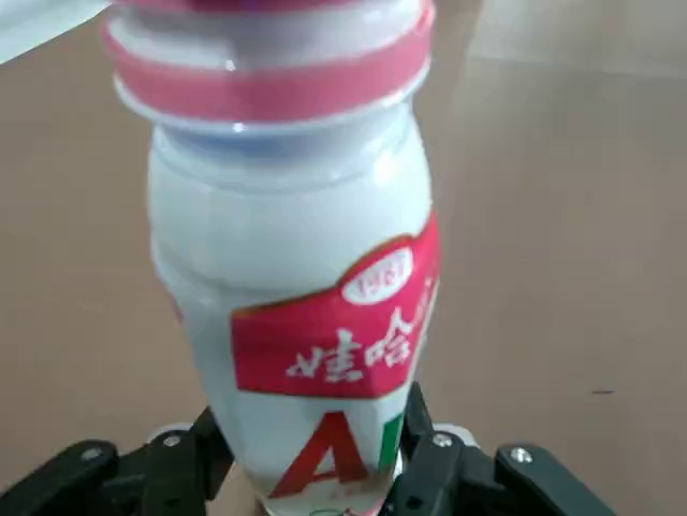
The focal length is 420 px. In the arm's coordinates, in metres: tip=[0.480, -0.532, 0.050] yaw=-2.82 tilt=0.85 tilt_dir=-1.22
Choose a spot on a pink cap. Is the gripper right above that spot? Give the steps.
Pink cap: at (318, 90)
Spot straight below the gripper: (332, 444)
Error right in the picture ≈ 0.012 m (measured parallel to the ground, though from here the point appears left of the landing spot)
Error up in the picture ≈ -0.019 m (measured parallel to the ground, though from here the point appears above the landing spot)
Picture right, in the arm's axes = (cos(yaw), sin(yaw)) = (cos(-2.82), sin(-2.82)) = (-0.949, -0.316)
Picture up, in the arm's axes = (-sin(yaw), cos(yaw)) = (0.316, -0.949)
Move = error right × picture right + error up × picture up = 0.012 × (-0.949, -0.316) + (-0.019) × (0.316, -0.949) = (-0.017, 0.014) m
Goal = tip + move = (0.480, -0.532) + (-0.017, 0.014) = (0.463, -0.518) m
Length of the move = √((-0.017)² + 0.014²) = 0.022 m
Lined up (within 0.02 m)? 0.022 ≥ 0.02, so no
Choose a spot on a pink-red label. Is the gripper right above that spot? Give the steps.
Pink-red label: at (341, 341)
Spot straight below the gripper: (332, 444)
Error right in the picture ≈ 0.013 m
Error up in the picture ≈ -0.031 m (measured parallel to the ground, though from here the point appears above the landing spot)
Picture right, in the arm's axes = (cos(yaw), sin(yaw)) = (cos(-2.82), sin(-2.82)) = (-0.949, -0.316)
Picture up, in the arm's axes = (-sin(yaw), cos(yaw)) = (0.316, -0.949)
Move = error right × picture right + error up × picture up = 0.013 × (-0.949, -0.316) + (-0.031) × (0.316, -0.949) = (-0.022, 0.025) m
Goal = tip + move = (0.480, -0.532) + (-0.022, 0.025) = (0.458, -0.507) m
Length of the move = √((-0.022)² + 0.025²) = 0.033 m
Lined up (within 0.02 m)? 0.033 ≥ 0.02, so no
